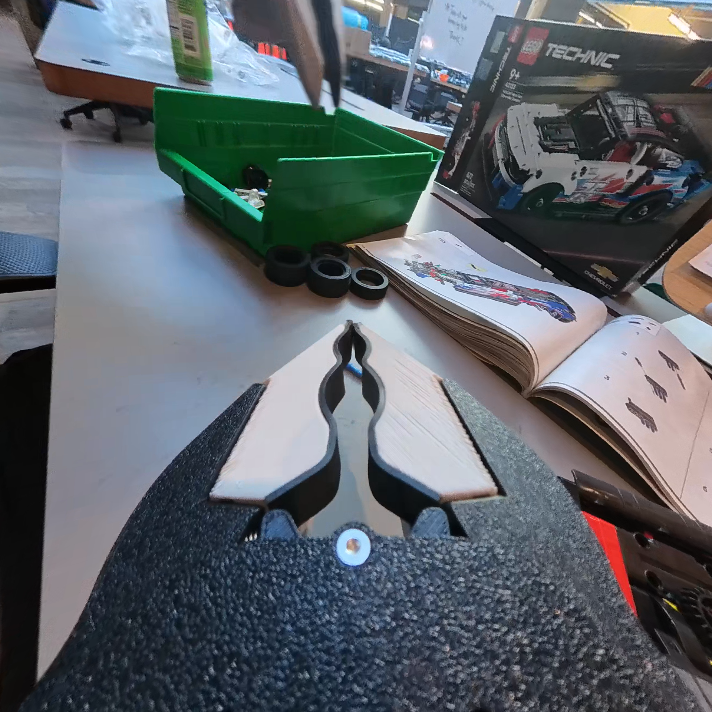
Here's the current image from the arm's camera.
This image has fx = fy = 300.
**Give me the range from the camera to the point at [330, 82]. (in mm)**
About 238 mm from the camera.

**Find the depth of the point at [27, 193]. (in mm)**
About 1551 mm from the camera.

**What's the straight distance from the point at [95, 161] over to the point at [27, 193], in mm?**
Around 1873 mm.

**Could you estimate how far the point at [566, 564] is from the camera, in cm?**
Looks like 5.3 cm.

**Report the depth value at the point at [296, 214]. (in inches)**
I'd say 11.6 in.

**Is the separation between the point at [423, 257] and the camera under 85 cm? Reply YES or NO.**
YES.

